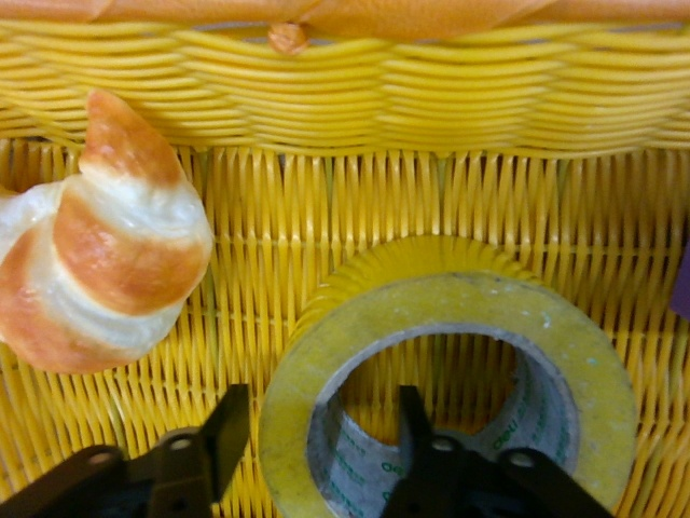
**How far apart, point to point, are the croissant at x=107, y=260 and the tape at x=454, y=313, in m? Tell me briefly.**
It comes to 0.096 meters.

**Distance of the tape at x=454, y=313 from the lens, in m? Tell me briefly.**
Depth: 0.111 meters.

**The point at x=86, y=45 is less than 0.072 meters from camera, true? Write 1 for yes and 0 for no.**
0

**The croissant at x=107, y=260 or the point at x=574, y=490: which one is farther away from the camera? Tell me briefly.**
That's the croissant at x=107, y=260.

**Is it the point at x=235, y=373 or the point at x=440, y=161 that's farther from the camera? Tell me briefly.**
The farther one is the point at x=235, y=373.

